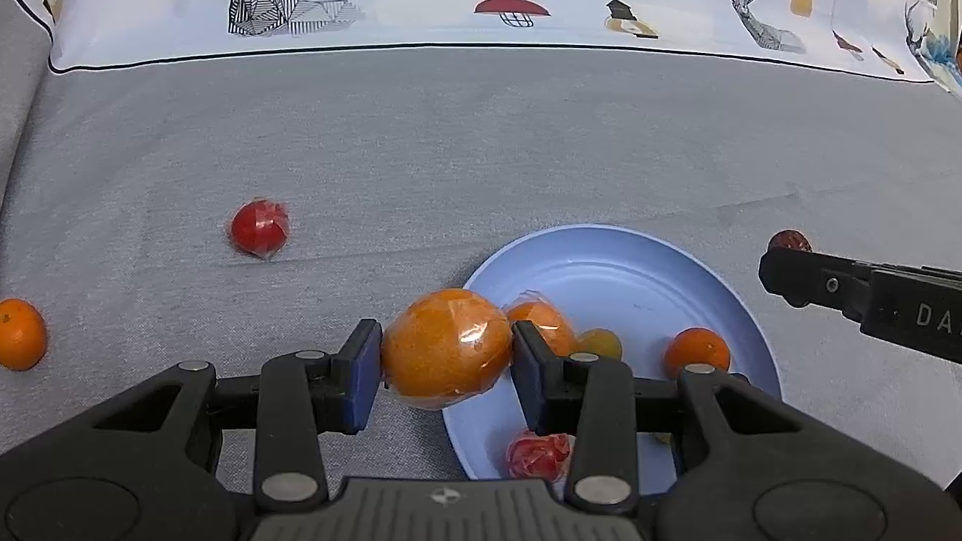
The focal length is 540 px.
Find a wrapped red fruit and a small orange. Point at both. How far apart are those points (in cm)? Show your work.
Wrapped red fruit: pixel (260, 227), depth: about 28.1 cm
Small orange: pixel (16, 334), depth: about 20.2 cm
Gap across the image: about 13.1 cm
Depth gap = 28.1 - 20.2 = 7.9 cm
Distance = sqrt(gap across the image^2 + depth gap^2) = sqrt(13.1^2 + 7.9^2) = 15.3 cm
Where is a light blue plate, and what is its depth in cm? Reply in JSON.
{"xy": [616, 277], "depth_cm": 31.8}
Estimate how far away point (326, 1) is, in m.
0.476
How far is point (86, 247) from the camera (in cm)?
26.9
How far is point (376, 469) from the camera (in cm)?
22.4
